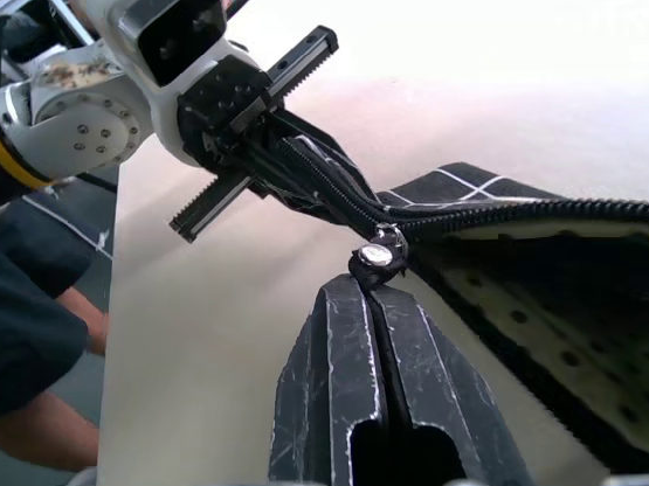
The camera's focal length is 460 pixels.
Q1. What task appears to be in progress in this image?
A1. Operating a zipper

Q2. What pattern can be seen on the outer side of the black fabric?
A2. The black fabric has a pattern of thin, crossing white lines.

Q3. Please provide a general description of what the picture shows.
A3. A dark gripper holds the pull of a zipper on a partly open black fabric item with white lines, while a white robot arm grips the item's other end above a pale surface and a person is partly visible at the left.

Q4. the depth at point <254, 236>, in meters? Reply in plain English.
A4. It's roughly 0.272 m from the lens.

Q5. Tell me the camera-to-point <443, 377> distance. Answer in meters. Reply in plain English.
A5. Roughly 0.065 m.

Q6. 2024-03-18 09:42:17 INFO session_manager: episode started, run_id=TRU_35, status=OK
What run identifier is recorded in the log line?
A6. TRU_35

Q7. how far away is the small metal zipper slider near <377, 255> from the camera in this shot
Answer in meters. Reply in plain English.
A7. The camera is 0.101 m from the small metal zipper slider near <377, 255>.

